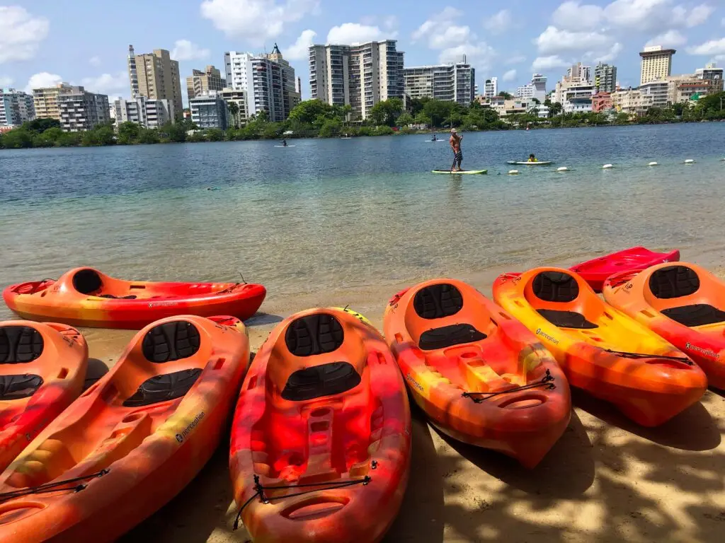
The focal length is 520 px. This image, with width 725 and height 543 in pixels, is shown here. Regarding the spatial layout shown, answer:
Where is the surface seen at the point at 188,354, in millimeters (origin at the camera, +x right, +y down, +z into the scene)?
(-1630, 780, 4895)

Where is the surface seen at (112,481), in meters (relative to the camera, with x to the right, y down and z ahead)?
(-1.43, 1.20, 2.99)

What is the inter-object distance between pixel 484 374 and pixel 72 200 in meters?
23.6

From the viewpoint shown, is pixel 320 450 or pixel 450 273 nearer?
pixel 320 450

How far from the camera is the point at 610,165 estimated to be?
89.8ft

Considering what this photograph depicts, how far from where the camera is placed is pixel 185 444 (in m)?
3.48

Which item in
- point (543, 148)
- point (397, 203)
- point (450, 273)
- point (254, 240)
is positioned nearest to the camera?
point (450, 273)

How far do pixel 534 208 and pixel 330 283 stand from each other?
879 centimetres

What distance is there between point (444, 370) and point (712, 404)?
2289 mm

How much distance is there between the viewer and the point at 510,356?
184 inches

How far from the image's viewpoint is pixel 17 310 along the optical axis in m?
7.40

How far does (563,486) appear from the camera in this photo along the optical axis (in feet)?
11.7

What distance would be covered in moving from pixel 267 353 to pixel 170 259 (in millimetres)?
7486

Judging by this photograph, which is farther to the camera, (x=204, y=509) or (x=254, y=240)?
(x=254, y=240)

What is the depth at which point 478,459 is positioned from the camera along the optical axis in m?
3.91

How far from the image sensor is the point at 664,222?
1295cm

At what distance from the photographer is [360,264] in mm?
10117

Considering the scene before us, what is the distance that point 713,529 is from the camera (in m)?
3.11

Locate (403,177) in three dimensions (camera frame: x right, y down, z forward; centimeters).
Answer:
(214, -489, 2698)

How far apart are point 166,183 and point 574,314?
92.5 ft

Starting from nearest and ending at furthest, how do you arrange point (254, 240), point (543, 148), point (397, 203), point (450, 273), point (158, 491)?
point (158, 491) < point (450, 273) < point (254, 240) < point (397, 203) < point (543, 148)

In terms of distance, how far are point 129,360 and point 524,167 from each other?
27.2m

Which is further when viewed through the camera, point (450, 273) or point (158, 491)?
point (450, 273)
